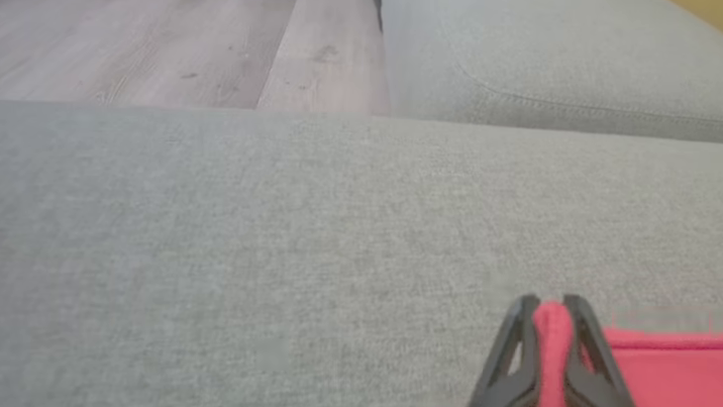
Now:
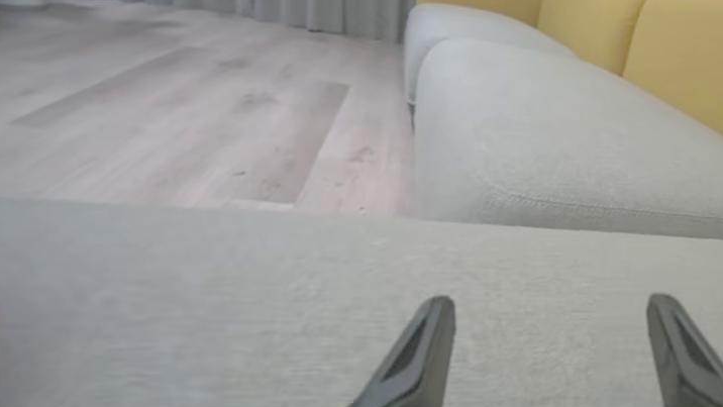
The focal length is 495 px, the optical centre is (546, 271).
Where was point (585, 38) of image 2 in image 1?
out of view
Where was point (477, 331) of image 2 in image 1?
[497, 244]
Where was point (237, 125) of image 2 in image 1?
[182, 21]
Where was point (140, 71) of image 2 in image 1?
out of view
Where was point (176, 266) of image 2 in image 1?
[125, 170]
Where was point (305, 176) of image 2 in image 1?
[264, 78]
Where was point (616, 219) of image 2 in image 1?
[618, 122]
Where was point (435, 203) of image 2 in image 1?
[417, 105]
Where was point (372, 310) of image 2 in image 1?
[371, 220]
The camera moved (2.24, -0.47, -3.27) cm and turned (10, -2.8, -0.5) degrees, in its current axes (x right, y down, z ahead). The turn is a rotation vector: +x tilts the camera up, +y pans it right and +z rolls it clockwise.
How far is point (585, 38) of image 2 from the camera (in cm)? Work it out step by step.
In image 1: out of view, so can't triangulate
Depth by eye: about 186.2 cm
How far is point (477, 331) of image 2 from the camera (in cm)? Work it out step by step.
In image 1: (497, 244)
Lens distortion: small
Corrected for the turn = (497, 244) rotated by (-10, 2.8, 0.5) degrees = (521, 330)
Parallax in x = 521 - 477 = 44 px
Pixels from centre = 521 - 546 = -25 px
Depth = (focal length * move right - pixels from centre * move ahead) / parallax = (495 * 2.24 - (-25) * (-3.27)) / 44 = (1108.8 - 81.75) / 44 = 1027.05 / 44 = 23.3 cm
